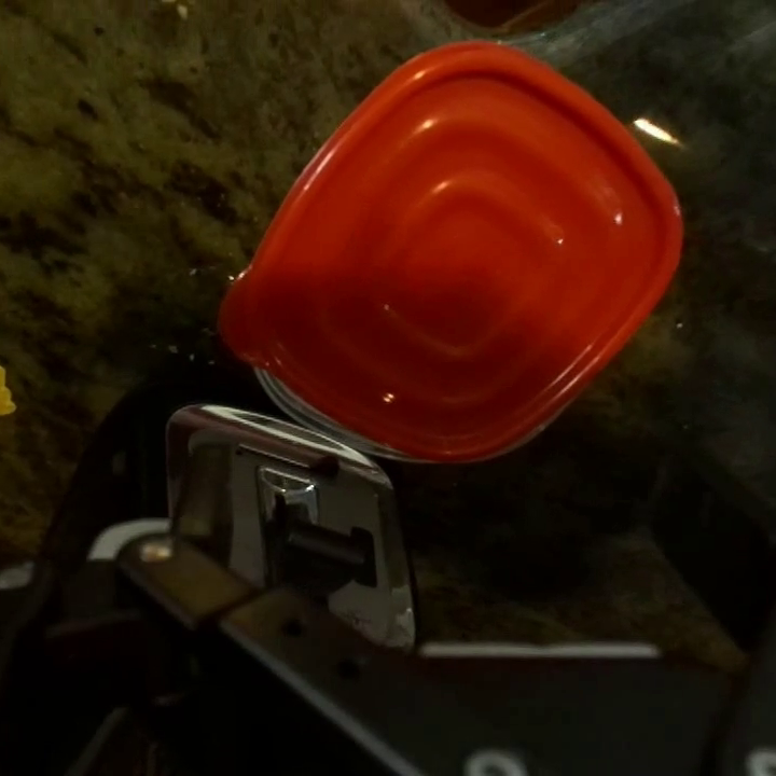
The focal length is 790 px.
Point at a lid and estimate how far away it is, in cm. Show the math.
Location: (458, 259)
Endpoints: (326, 425), (593, 99)
Span in pixels = √((593 − 326)² + (425 − 99)²) = 421 px
Physical span ≈ 16.4 cm
Distance from the camera = focal length × physical span / span in pixels = 790 × 16.4 / 421 = 30.8 cm
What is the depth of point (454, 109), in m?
0.285
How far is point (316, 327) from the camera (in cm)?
32.7
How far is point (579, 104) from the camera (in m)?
0.287
